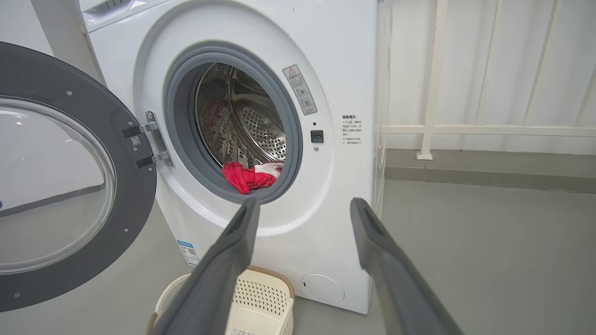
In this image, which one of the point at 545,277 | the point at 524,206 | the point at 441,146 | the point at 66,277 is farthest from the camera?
the point at 441,146

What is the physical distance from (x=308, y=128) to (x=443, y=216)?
2.351 feet

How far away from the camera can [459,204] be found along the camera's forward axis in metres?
0.867

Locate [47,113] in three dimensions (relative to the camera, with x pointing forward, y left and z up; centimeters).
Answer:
(36.2, 42.9, 9.2)

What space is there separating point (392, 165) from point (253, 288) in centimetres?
81.1

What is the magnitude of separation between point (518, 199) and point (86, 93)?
135.3 cm

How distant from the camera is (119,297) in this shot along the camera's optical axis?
656mm

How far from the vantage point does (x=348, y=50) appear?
0.991 ft

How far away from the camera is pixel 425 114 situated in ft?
3.351

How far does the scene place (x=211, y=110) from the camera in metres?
0.722

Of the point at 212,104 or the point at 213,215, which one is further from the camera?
the point at 212,104

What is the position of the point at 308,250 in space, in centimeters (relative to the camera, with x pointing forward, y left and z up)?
(48.9, -2.3, -17.9)

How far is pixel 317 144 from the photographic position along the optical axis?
1.302 ft

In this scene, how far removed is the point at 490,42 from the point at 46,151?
1344 millimetres

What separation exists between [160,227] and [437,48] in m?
1.352

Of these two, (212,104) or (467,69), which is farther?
(467,69)

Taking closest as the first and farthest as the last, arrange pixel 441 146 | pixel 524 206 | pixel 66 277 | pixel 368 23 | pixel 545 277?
1. pixel 368 23
2. pixel 66 277
3. pixel 545 277
4. pixel 524 206
5. pixel 441 146

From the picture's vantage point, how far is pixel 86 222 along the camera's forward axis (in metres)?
0.430

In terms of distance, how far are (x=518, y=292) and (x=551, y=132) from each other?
71.9 centimetres

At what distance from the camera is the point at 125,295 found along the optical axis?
660 millimetres

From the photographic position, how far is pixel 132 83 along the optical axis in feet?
1.542

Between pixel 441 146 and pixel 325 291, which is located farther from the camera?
pixel 441 146

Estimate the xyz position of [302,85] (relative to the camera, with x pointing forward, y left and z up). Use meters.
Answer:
(0.362, -0.007, 0.130)
